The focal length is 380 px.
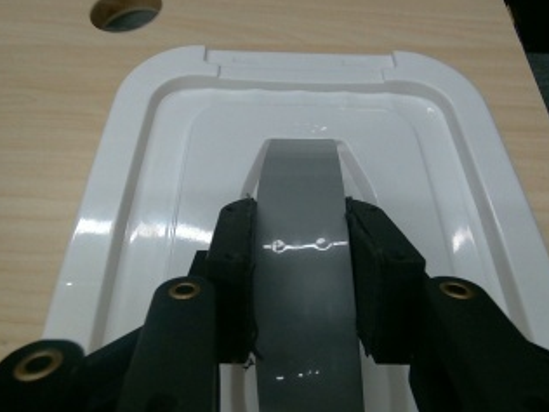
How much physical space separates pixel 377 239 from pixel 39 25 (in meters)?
0.282

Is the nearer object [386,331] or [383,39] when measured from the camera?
[386,331]

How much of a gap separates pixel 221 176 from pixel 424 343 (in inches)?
5.15

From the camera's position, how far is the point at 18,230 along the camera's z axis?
178 mm

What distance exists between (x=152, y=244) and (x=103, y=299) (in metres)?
0.030

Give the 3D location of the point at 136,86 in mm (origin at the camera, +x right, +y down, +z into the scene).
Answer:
(-76, -66, 206)

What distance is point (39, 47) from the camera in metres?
0.240

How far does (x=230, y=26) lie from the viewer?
244 mm

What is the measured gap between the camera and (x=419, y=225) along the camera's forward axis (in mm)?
171

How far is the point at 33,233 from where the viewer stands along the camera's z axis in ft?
0.579

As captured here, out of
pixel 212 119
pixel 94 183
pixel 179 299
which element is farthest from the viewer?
pixel 212 119

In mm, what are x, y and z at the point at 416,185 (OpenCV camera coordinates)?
(67, -10, 180)

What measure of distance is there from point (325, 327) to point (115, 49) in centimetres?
23.0

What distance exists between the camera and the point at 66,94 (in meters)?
0.219

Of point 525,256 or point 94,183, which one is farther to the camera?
point 94,183

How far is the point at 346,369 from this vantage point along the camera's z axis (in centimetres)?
7.8

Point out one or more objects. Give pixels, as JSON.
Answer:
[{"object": "grey handle", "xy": [301, 188]}]

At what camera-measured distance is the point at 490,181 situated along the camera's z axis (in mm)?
169
